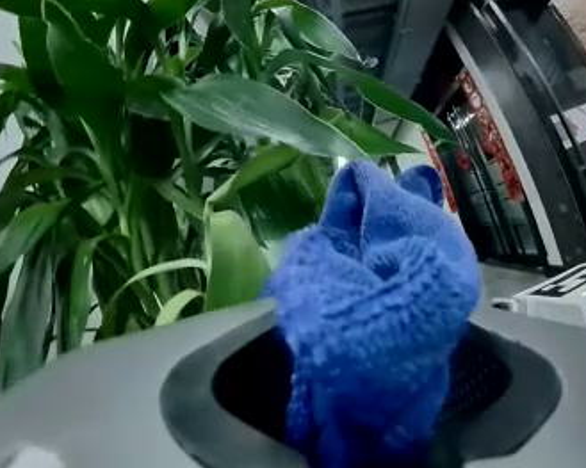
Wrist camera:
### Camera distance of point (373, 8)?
About 2.00 meters.

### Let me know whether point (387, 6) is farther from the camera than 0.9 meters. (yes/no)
Yes.

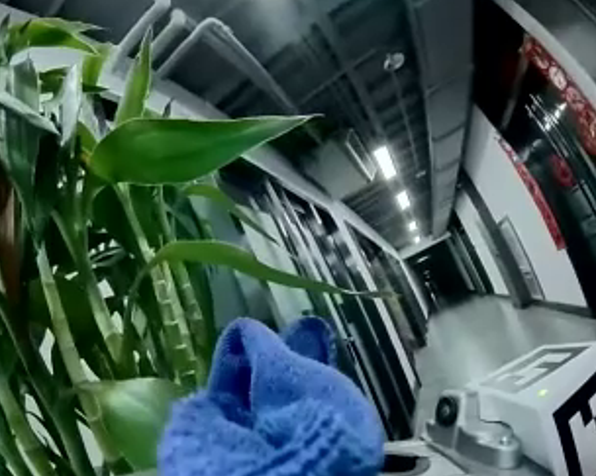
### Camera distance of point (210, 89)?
About 2.38 meters.

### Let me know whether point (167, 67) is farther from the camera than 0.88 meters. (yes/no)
Yes.

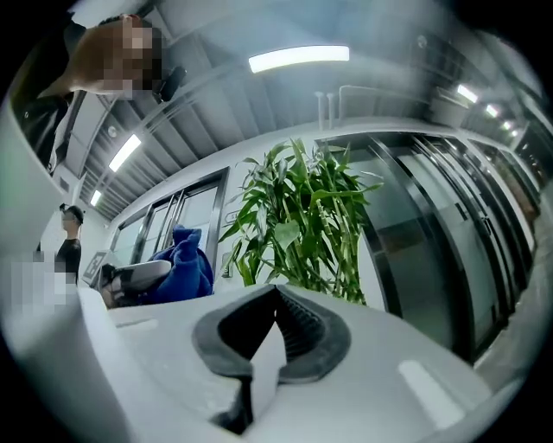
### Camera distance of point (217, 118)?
About 1.60 meters.

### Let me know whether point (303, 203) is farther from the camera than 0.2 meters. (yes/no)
Yes.

